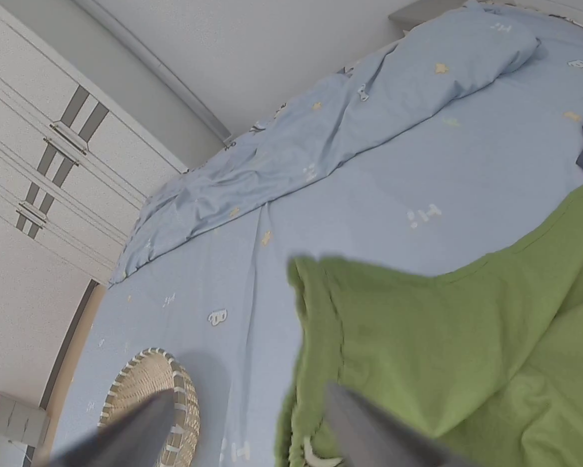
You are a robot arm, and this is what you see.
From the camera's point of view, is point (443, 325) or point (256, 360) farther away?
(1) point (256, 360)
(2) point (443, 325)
1

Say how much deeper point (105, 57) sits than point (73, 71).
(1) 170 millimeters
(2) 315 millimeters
1

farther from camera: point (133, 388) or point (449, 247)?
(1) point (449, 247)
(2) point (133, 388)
2

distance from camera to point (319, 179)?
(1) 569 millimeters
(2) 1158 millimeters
1

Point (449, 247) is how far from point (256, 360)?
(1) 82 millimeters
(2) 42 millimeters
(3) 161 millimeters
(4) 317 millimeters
4

